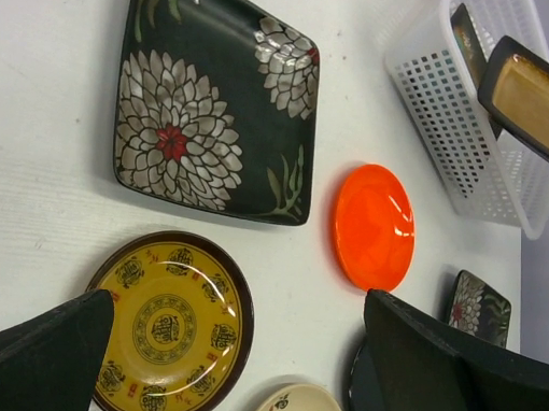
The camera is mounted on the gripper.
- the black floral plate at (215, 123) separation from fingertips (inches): 9
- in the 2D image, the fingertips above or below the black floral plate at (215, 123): below
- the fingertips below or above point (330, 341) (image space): above
